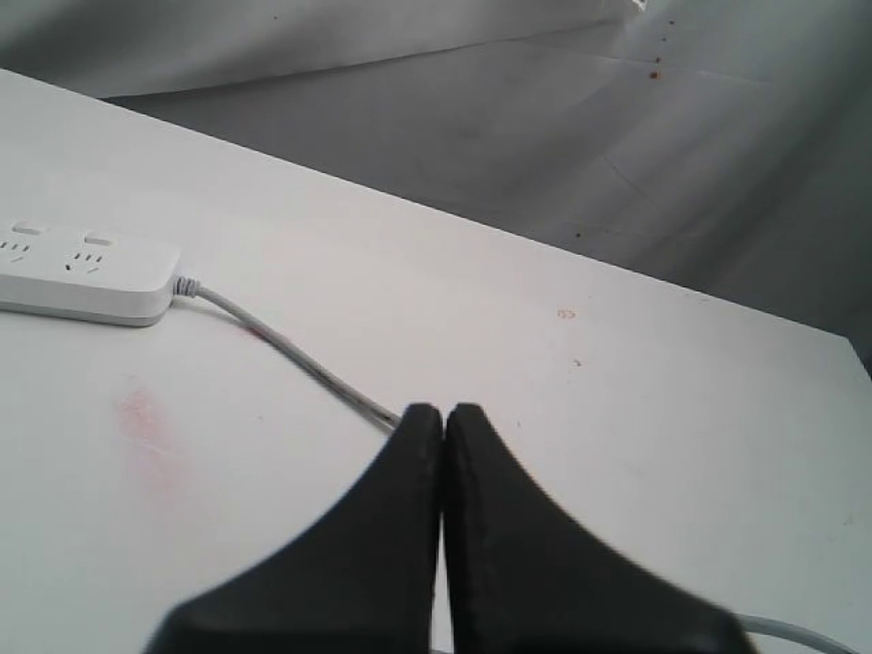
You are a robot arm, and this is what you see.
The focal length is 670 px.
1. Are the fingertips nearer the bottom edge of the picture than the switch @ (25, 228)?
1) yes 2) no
1
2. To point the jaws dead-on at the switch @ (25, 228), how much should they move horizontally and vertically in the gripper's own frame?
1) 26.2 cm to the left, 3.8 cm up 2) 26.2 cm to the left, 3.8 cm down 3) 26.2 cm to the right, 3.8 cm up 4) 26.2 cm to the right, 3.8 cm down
2
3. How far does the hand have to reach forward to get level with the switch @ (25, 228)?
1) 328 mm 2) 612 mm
1
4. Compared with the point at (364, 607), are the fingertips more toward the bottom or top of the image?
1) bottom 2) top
2
